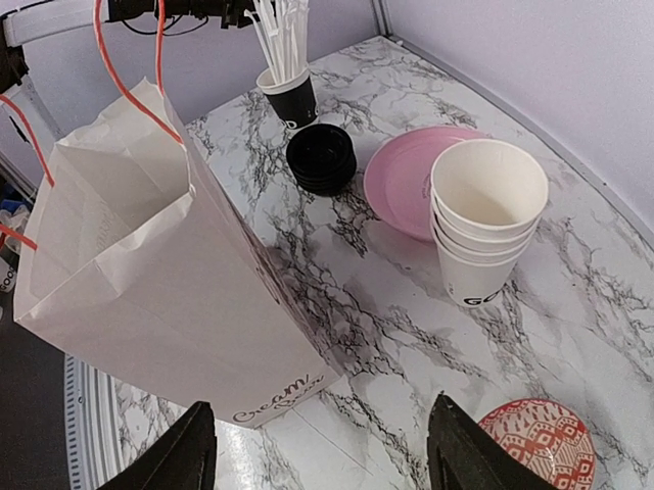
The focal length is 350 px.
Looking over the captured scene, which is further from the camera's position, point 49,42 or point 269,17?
point 49,42

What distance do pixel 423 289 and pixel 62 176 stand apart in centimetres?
36.9

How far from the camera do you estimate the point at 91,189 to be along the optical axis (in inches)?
11.35

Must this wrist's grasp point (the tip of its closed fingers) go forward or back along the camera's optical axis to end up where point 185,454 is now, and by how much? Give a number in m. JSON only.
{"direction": "back", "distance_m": 0.024}

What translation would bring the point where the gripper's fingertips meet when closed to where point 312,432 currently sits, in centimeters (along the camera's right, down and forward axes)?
(-0.8, 13.6, 22.1)

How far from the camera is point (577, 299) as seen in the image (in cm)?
30.2

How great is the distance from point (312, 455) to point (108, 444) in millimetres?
284

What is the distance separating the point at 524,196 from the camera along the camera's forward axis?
24.5cm

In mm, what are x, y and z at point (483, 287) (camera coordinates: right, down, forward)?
(146, 39, 287)

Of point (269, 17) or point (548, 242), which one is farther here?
point (269, 17)

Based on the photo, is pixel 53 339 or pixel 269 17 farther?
pixel 269 17

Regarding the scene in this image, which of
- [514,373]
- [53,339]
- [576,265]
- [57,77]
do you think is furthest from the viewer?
[57,77]

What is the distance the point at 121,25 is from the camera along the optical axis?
0.577 meters

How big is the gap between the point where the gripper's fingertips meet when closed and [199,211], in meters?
0.093

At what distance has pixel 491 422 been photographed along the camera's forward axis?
0.770 feet

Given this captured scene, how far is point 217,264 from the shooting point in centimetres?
16.2

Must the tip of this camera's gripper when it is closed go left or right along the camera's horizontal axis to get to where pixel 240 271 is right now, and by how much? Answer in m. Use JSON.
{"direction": "left", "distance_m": 0.040}

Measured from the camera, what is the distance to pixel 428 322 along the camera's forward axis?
1.138 ft

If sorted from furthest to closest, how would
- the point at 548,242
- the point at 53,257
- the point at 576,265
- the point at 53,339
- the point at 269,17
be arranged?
the point at 269,17 > the point at 548,242 > the point at 576,265 > the point at 53,257 > the point at 53,339

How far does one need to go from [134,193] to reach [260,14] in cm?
33.5

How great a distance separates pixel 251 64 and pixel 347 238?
0.567 meters

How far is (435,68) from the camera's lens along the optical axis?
0.607 m

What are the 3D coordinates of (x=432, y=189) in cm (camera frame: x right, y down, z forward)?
(8.0, -3.7, 23.6)

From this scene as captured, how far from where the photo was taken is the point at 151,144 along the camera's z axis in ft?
0.978

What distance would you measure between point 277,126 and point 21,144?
0.672 metres

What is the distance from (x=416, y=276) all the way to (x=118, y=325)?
31.0cm

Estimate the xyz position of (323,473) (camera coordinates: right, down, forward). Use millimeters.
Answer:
(4, 220, 287)
